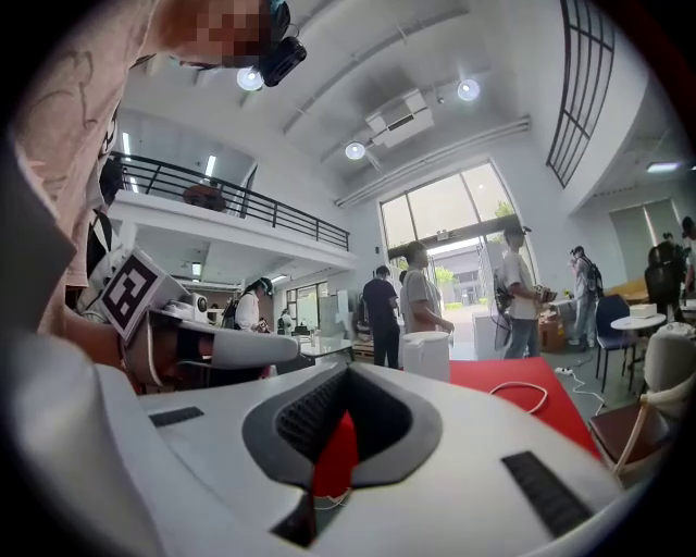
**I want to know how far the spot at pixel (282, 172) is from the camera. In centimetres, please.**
It's about 309.1 cm away.

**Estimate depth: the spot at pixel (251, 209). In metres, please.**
Somewhere near 2.621 m.

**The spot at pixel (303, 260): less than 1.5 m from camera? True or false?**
False

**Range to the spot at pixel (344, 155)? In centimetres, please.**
Estimated at 358.9 cm.

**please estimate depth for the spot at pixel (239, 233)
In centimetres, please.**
The spot at pixel (239, 233) sits about 224.5 cm away.

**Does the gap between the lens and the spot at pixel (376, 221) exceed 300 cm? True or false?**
True

